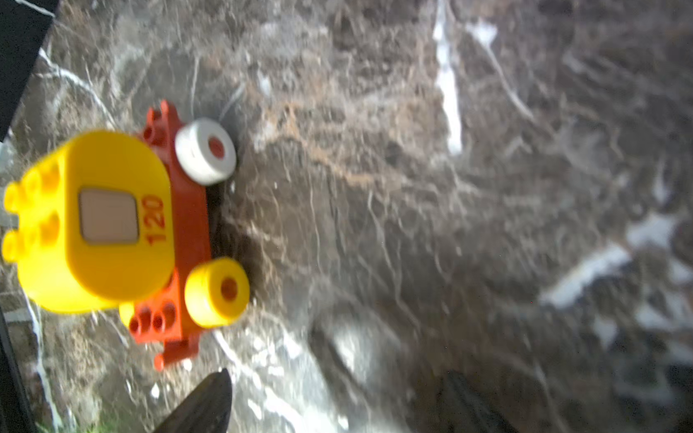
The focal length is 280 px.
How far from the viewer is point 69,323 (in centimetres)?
19.3

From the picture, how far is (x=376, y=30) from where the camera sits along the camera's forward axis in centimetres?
12.2

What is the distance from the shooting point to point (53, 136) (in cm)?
22.9

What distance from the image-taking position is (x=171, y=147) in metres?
0.13

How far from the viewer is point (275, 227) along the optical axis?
0.433ft

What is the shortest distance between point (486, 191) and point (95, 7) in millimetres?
321

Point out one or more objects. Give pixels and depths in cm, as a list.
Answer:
- yellow-and-red toy vehicle (109, 222): 9.5 cm

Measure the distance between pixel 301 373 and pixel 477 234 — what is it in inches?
3.52

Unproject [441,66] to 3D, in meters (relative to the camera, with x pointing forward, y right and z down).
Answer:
(0.110, 0.036, -0.054)

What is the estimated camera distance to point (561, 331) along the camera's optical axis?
0.09 meters

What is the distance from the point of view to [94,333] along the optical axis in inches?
7.10

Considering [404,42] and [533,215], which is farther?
[404,42]

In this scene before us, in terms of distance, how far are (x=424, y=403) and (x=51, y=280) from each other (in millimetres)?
133

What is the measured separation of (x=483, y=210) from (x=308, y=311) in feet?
0.26

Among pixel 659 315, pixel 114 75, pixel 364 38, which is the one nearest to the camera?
pixel 659 315

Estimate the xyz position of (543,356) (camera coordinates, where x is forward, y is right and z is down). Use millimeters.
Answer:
(89, 61, 41)

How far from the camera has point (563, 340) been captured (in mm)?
88

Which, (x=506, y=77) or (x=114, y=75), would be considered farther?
(x=114, y=75)
